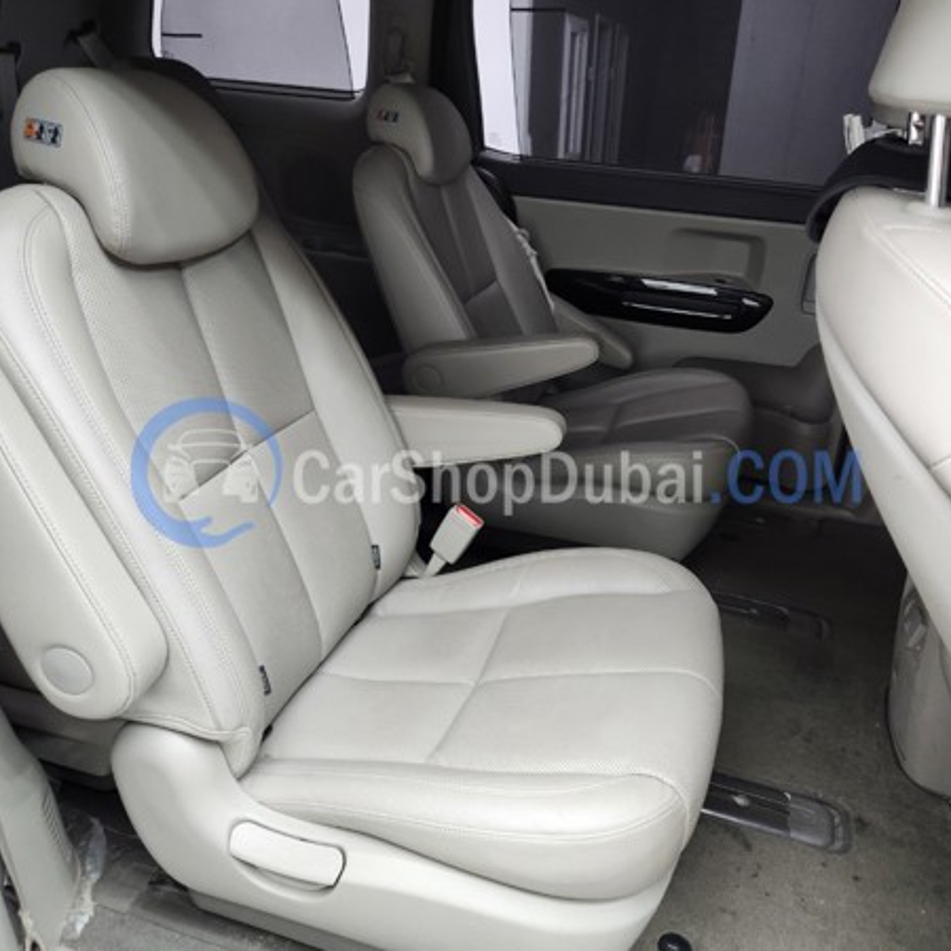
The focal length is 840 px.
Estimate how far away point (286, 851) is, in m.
0.912
